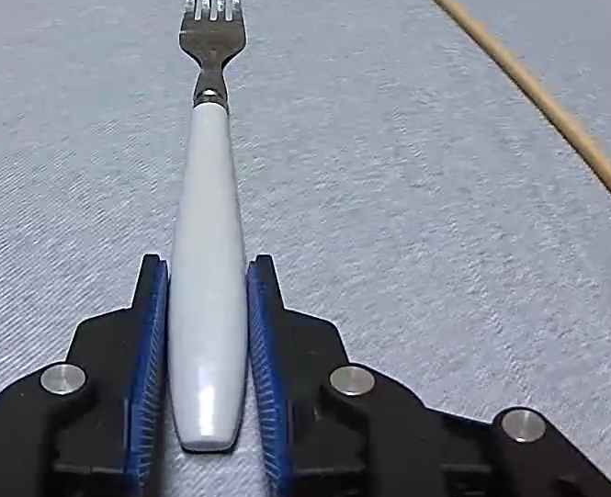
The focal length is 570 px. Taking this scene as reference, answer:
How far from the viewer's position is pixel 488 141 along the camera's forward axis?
18.3cm

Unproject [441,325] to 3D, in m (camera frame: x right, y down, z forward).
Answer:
(0.034, 0.020, 0.138)

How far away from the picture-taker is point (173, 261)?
0.136 m

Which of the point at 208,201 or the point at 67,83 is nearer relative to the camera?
the point at 208,201

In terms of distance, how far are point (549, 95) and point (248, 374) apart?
0.529 feet

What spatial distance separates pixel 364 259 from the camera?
0.483 feet

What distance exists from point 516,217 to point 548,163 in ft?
0.103

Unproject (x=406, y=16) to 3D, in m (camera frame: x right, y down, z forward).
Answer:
(0.047, -0.098, 0.228)

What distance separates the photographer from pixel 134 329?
0.315 ft

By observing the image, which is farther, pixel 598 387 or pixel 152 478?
pixel 598 387

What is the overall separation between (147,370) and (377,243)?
80 mm

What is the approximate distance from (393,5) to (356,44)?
0.042 metres

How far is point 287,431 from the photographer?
0.262ft

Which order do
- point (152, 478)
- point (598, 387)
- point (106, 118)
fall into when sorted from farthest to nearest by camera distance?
1. point (106, 118)
2. point (598, 387)
3. point (152, 478)

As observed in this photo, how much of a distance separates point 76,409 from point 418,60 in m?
0.180

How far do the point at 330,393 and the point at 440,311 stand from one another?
0.209 ft

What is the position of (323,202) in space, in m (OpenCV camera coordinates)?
(0.005, -0.013, 0.158)

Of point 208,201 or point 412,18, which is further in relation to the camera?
point 412,18

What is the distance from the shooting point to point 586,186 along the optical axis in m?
0.175

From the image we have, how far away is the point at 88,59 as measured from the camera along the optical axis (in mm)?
183

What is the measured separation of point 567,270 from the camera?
15.3 cm

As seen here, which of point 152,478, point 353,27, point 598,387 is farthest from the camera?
point 353,27

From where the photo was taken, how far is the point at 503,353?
13.4 centimetres
